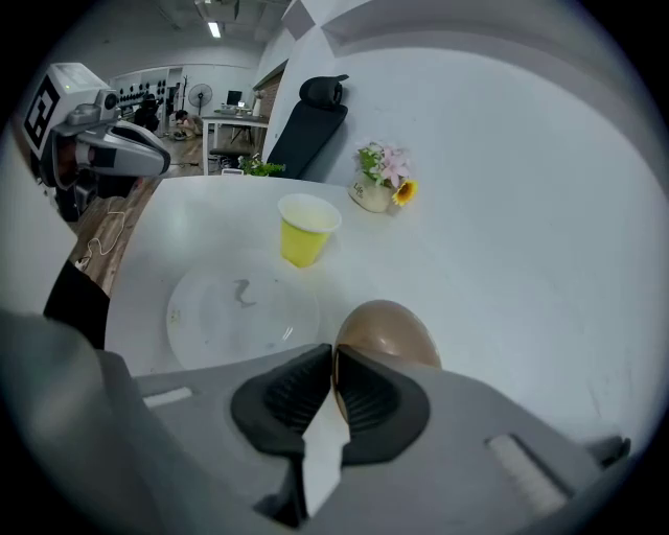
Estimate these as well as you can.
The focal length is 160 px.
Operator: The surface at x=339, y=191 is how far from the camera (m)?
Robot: 0.442 metres
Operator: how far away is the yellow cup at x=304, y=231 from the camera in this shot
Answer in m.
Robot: 0.159 metres
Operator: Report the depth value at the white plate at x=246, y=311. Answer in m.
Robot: 0.142 metres
